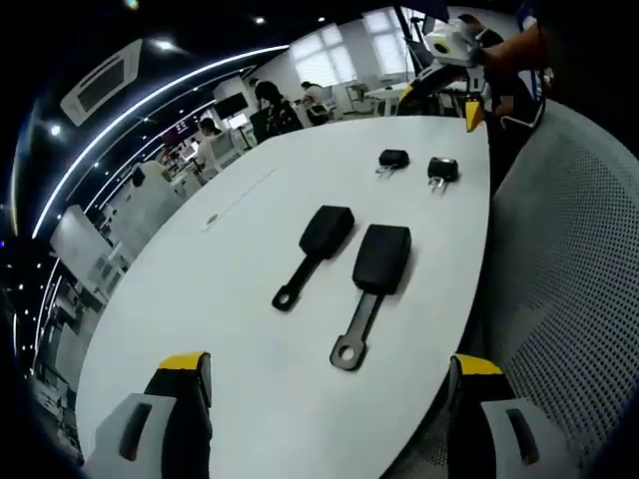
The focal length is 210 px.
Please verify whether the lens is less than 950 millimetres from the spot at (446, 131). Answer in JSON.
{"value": true}
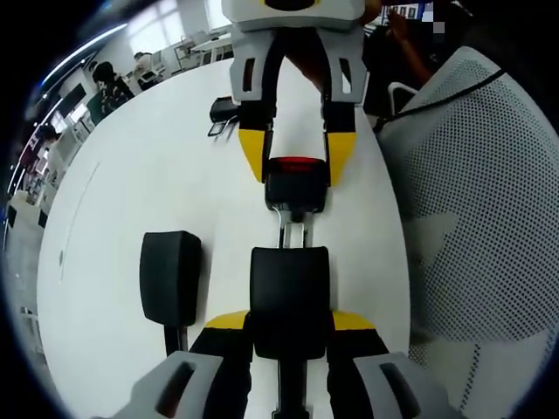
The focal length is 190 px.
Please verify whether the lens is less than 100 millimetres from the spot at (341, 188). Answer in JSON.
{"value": false}
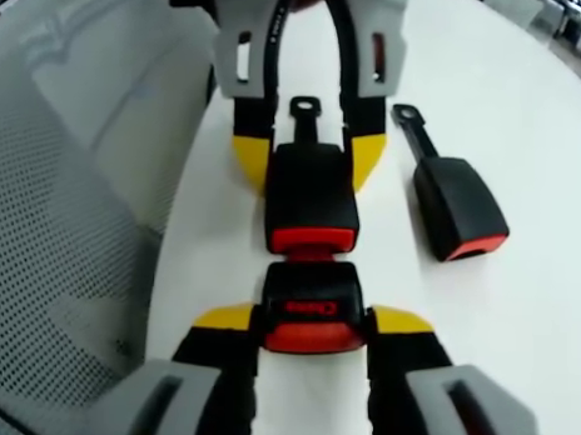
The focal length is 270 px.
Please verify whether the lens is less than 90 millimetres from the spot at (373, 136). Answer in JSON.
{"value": false}
